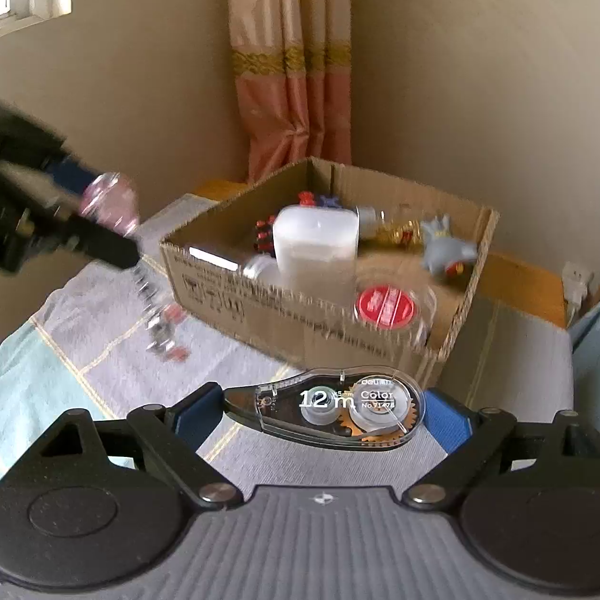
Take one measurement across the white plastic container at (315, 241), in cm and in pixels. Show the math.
Real span ≈ 6.3 cm
Edge pixels: (275, 252), (355, 257)
Span in pixels = √((355 − 275)² + (257 − 252)²) = 80 px
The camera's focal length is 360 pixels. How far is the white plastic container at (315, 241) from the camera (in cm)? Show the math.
Distance from the camera = focal length × real span ÷ span in pixels = 360 × 6.3 ÷ 80 = 28.4 cm
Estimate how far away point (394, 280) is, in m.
0.359
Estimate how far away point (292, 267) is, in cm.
28.0
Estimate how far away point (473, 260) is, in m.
0.315
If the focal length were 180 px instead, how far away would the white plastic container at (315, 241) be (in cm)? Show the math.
Distance from the camera = focal length × real span ÷ span in pixels = 180 × 6.3 ÷ 80 = 14.2 cm
